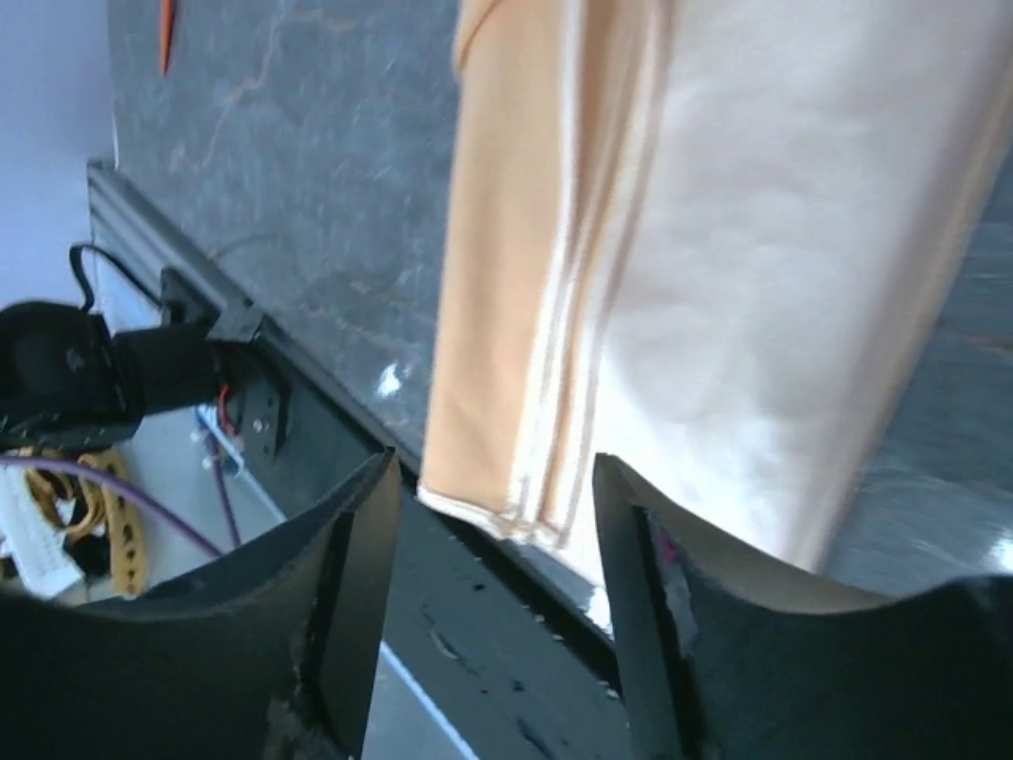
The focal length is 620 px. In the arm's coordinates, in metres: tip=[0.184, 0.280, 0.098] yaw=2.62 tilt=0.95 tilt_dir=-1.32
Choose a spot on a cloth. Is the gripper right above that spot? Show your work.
Cloth: pixel (716, 201)
Where the gripper would land: (673, 398)
Offset right in the image: about 0.010 m
Offset up in the image: about 0.063 m
Image right, in the arm's axes = (cos(yaw), sin(yaw)) = (cos(2.62), sin(2.62)) = (-0.867, 0.498)
Image up, in the arm's axes = (-sin(yaw), cos(yaw)) = (-0.498, -0.867)
Move = offset right * image right + offset up * image up = 0.010 * (-0.867, 0.498) + 0.063 * (-0.498, -0.867) = (-0.040, -0.050) m
Goal = tip + move = (0.184, 0.280) + (-0.040, -0.050) = (0.144, 0.230) m
Distance to move = sqrt((-0.040)^2 + (-0.050)^2) = 0.064 m
Lined up (within 0.02 m)? 0.064 >= 0.02, so no
